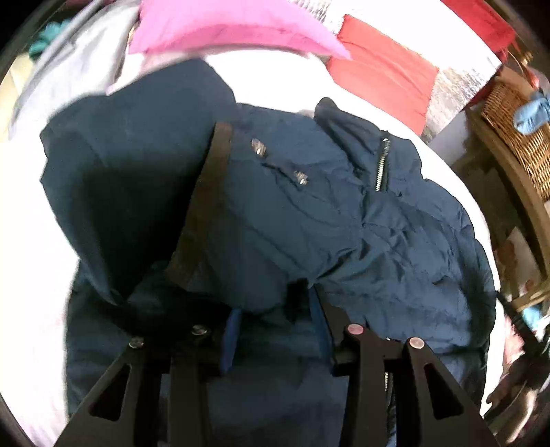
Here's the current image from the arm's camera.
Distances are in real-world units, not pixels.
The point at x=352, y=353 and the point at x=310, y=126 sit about 225 millimeters from each other.
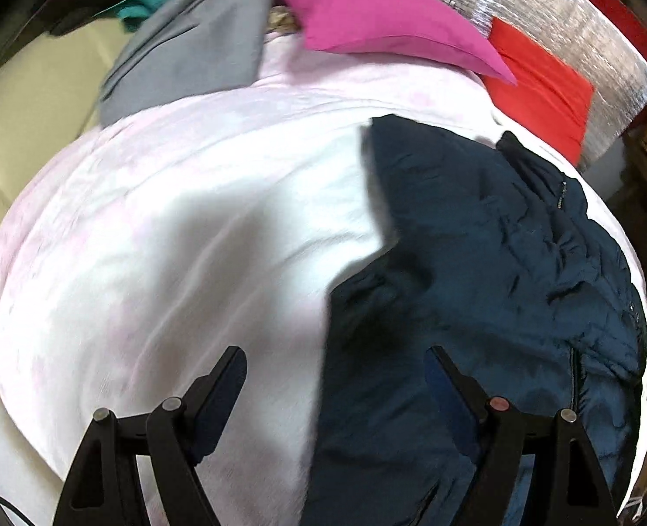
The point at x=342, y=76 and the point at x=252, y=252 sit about 348 millimeters from each other.
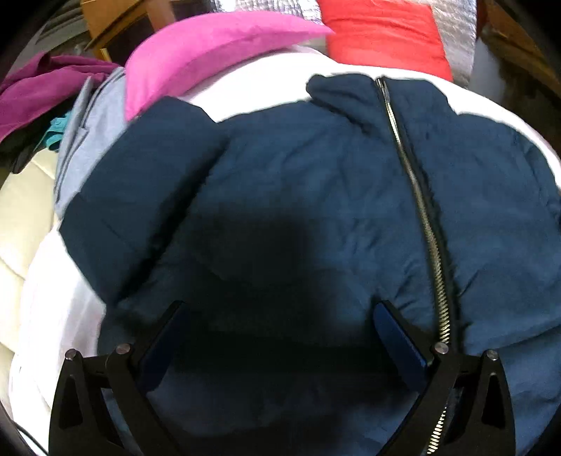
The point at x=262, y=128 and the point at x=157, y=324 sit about 193 millimeters from each other.
